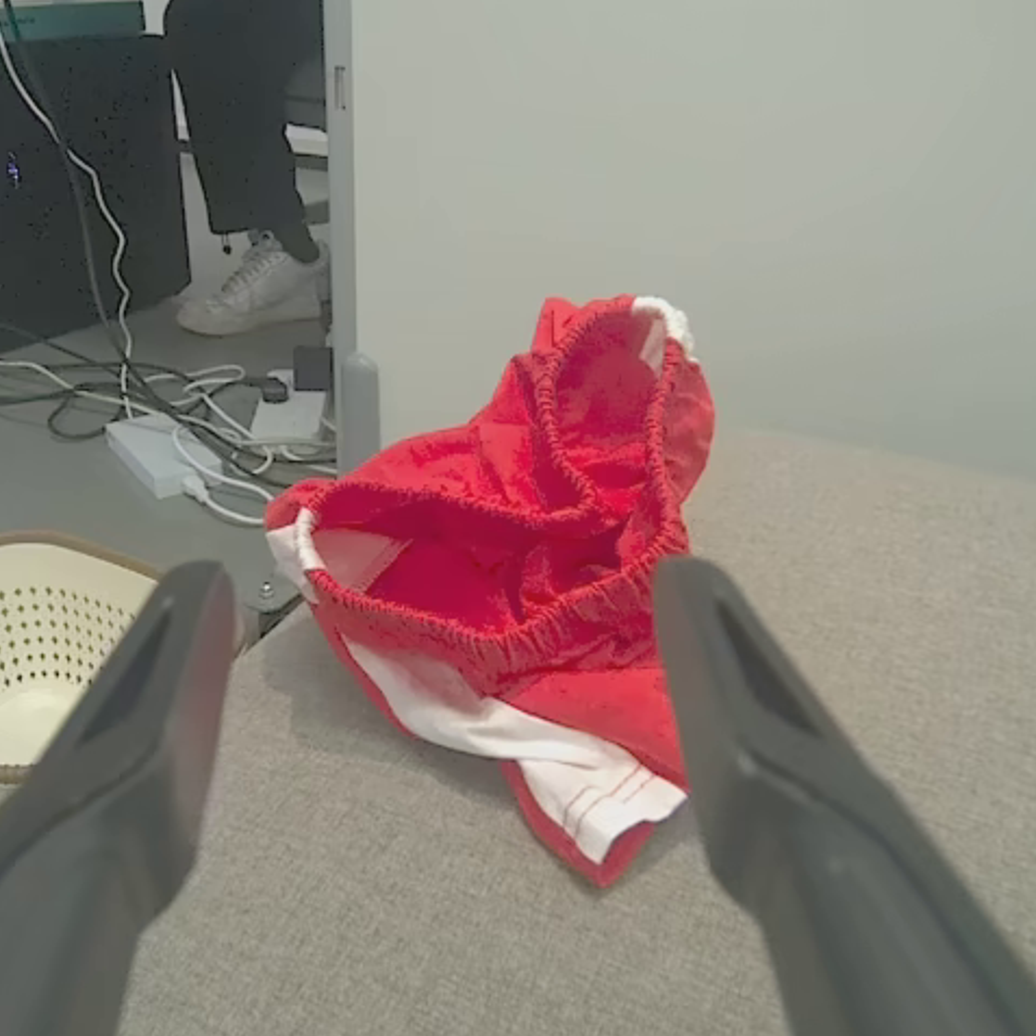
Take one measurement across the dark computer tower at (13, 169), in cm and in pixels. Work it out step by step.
Physical size ≈ 44.9 cm
Endpoints: (1, 60), (34, 342)
Size in the image = √((34 − 1)² + (342 − 60)²) = 284 px
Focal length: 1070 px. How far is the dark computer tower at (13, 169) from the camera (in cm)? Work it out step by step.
Depth = focal length × physical size / size in the image = 1070 × 44.9 / 284 = 169.2 cm
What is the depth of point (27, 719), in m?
0.916
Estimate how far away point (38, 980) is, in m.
0.063
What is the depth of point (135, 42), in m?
1.785
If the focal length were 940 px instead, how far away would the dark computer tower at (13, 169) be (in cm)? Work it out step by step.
Depth = focal length × physical size / size in the image = 940 × 44.9 / 284 = 148.6 cm
